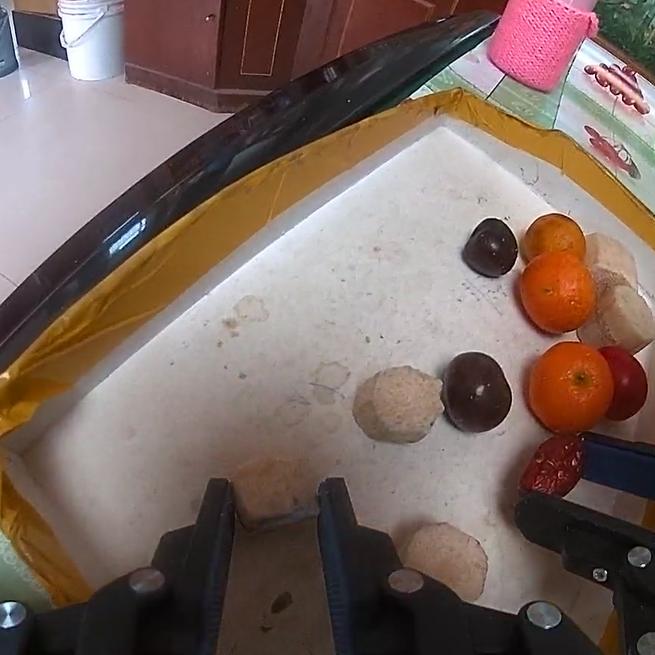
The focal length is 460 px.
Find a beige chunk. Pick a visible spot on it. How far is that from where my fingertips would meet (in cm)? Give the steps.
Where the fingertips would meet: at (272, 493), depth ≈ 13.1 cm
Beige chunk: at (273, 498), depth ≈ 11.4 cm
Ahead = object depth - fingertip depth = 11.4 - 13.1 = -1.7 cm
Right of the fingertips ≈ 0.0 cm
Down from the fingertips ≈ -0.3 cm
Total distance = √(ahead² + right² + down²) = √((-1.7)² + 0.0² + (-0.3)²) = 1.7 cm
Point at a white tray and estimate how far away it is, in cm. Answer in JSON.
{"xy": [161, 307], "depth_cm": 14.0}
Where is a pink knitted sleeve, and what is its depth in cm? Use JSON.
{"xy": [547, 26], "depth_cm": 25.4}
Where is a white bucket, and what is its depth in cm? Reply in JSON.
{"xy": [90, 30], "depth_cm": 120.1}
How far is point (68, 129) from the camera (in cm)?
125.6
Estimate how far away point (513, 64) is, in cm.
30.4
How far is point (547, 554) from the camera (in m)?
0.134
